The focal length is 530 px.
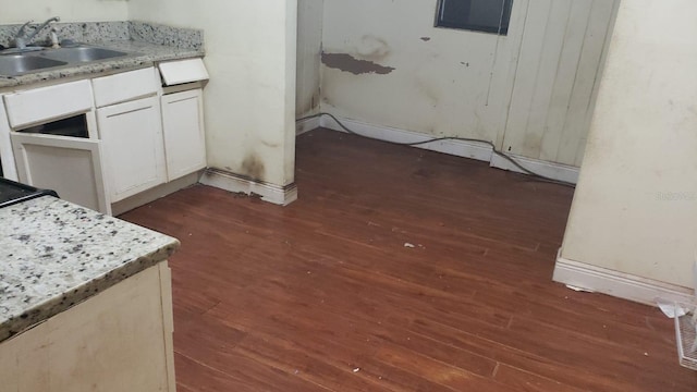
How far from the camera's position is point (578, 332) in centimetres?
231

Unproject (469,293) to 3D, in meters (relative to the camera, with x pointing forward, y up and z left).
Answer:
(2.55, -0.47, -0.59)

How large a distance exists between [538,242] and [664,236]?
2.45ft

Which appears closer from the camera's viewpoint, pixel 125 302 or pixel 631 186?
pixel 125 302

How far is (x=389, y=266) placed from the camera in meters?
2.75

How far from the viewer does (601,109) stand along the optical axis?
2383 mm

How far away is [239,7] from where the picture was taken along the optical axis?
3080 mm

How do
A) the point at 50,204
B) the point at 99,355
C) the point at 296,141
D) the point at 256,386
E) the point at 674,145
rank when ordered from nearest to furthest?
the point at 99,355 → the point at 50,204 → the point at 256,386 → the point at 674,145 → the point at 296,141

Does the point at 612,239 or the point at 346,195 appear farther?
the point at 346,195

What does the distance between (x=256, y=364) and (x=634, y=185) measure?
1.84 m

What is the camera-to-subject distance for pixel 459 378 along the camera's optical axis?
6.57 feet

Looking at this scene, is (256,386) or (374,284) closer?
(256,386)

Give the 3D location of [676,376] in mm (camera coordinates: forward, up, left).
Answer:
(2090, -711, -1296)

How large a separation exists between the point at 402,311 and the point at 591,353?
80 cm

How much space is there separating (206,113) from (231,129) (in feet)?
0.67

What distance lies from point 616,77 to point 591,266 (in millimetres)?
913

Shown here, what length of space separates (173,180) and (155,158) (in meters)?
0.26

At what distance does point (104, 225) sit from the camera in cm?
102

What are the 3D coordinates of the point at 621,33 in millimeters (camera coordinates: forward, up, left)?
(2256, 694, -1162)

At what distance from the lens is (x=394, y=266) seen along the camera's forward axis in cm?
275

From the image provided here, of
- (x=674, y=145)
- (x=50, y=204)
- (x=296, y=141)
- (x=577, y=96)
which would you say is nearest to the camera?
(x=50, y=204)

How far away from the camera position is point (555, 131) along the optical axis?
3.99 meters

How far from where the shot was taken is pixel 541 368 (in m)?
2.08
